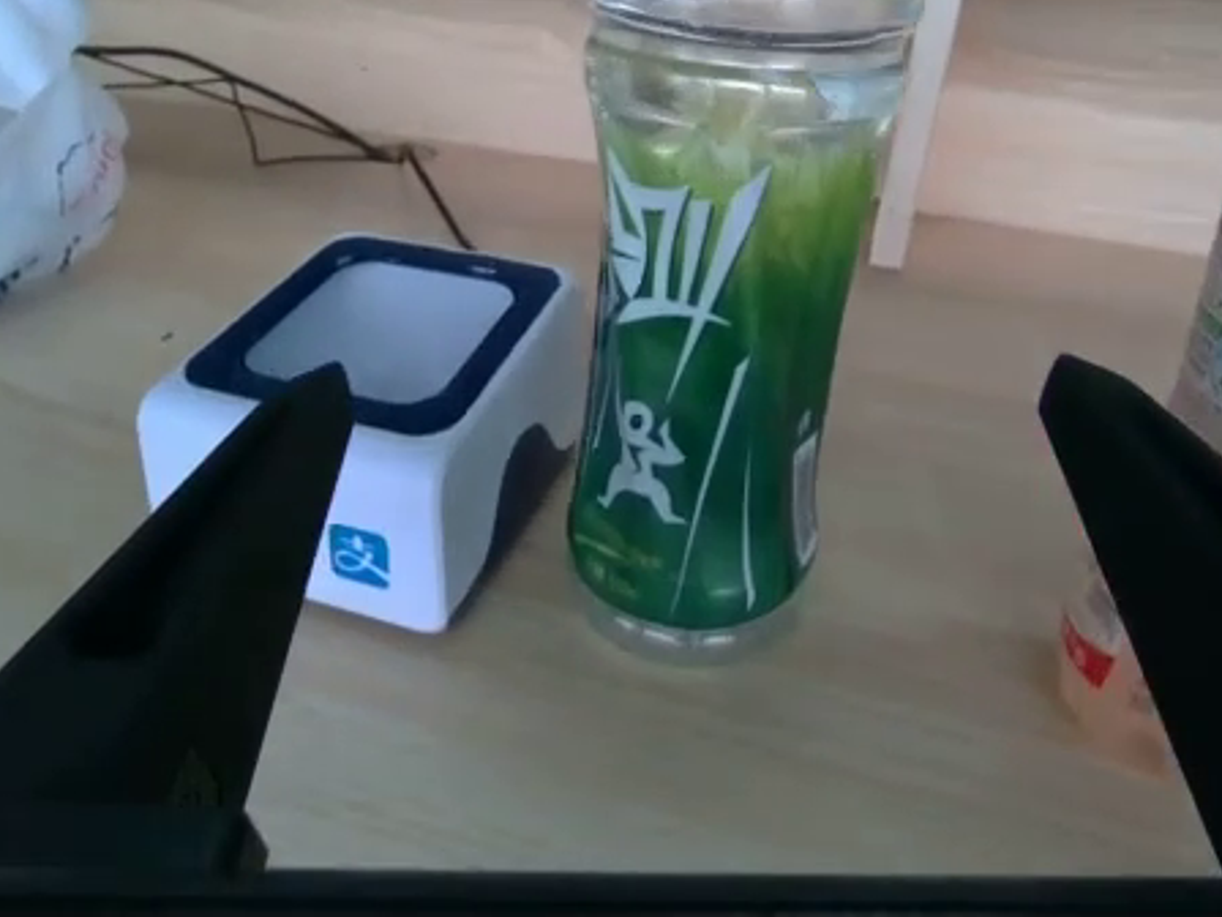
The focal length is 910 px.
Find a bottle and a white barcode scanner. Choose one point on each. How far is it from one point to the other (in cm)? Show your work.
Bottle: at (746, 45), depth ~ 15.7 cm
White barcode scanner: at (443, 326), depth ~ 27.4 cm
Gap across the image ~ 8.6 cm
Depth gap = 27.4 - 15.7 = 11.7 cm
Straight-line distance = sqrt(gap across the image**2 + depth gap**2) = sqrt(8.6**2 + 11.7**2) = 14.5 cm
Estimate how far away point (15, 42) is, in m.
0.448
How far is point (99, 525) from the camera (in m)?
0.292
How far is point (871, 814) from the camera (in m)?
0.214
